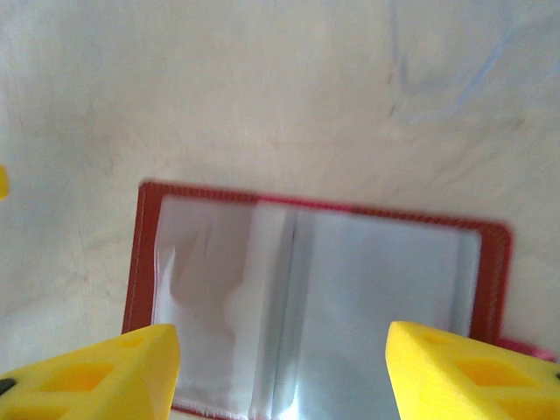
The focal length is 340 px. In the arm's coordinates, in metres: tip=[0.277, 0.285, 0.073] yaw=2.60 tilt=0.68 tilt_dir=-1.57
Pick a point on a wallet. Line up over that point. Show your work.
Wallet: at (283, 290)
Where the gripper would land: (331, 307)
Gap right in the image: about -0.022 m
Gap up in the image: about 0.006 m
Image right, in the arm's axes = (cos(yaw), sin(yaw)) = (cos(2.60), sin(2.60)) = (-0.857, 0.516)
Image up, in the arm's axes = (-sin(yaw), cos(yaw)) = (-0.516, -0.857)
Move = gap right * image right + gap up * image up = -0.022 * (-0.857, 0.516) + 0.006 * (-0.516, -0.857) = (0.016, -0.016) m
Goal = tip + move = (0.277, 0.285) + (0.016, -0.016) = (0.293, 0.269) m
Length of the move = sqrt(0.016^2 + (-0.016)^2) = 0.023 m
Already lined up (within 0.02 m)? 0.023 >= 0.02, so no
